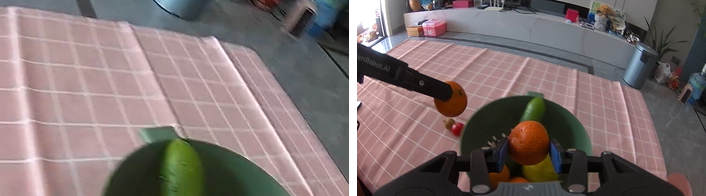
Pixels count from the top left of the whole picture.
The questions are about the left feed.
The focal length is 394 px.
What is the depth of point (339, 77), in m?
2.130
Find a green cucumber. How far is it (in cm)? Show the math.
Position in the image: (181, 178)
Opposite edges: (161, 182), (205, 180)
Apparent size = √((205 - 161)² + (182 - 180)²) = 44 px
True size ≈ 3.4 cm
Depth = focal length × true size / apparent size = 394 × 3.4 / 44 = 30.4 cm
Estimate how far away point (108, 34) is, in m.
0.531
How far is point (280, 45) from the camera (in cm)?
199.1
